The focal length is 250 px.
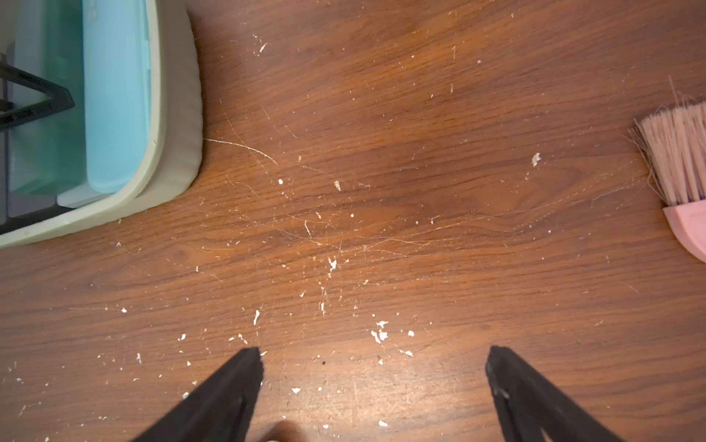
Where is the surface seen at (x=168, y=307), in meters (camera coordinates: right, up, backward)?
(-0.199, -0.082, -0.255)

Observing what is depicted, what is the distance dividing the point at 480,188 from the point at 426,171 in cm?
4.6

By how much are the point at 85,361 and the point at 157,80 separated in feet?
0.960

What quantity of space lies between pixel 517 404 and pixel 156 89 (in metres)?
0.289

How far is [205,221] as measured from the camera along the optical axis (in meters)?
0.254

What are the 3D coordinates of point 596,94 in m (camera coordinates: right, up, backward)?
(0.187, 0.095, -0.196)

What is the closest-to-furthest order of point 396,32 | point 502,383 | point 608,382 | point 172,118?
1. point 502,383
2. point 608,382
3. point 172,118
4. point 396,32

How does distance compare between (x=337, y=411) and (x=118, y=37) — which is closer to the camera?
(x=337, y=411)

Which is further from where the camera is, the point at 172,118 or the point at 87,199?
the point at 87,199

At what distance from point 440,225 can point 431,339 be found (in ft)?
0.286

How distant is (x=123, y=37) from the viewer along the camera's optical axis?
235mm

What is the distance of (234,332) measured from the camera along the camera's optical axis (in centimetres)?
23.8

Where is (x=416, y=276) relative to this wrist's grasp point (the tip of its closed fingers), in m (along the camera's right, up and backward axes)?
(0.046, 0.008, -0.116)

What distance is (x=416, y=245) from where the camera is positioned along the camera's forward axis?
21.3cm

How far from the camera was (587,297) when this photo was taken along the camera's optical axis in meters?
0.186

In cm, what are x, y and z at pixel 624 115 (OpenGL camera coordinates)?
(20.5, 7.8, -19.1)

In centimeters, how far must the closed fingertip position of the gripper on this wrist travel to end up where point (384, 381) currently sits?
13.6

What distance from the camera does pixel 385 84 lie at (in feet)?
0.753

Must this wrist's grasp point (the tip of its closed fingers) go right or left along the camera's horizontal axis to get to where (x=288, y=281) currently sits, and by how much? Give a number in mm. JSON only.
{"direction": "left", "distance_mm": 68}

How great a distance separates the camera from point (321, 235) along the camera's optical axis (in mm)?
229

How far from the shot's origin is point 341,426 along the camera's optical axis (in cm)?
21.1

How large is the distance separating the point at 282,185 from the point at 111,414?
28.7 centimetres

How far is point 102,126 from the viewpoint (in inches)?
9.07

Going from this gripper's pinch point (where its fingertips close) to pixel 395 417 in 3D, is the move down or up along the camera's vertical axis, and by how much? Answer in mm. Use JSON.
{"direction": "down", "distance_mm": 99}

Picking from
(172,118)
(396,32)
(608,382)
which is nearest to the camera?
(608,382)

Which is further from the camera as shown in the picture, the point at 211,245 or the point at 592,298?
the point at 211,245

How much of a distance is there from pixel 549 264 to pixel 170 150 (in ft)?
1.055
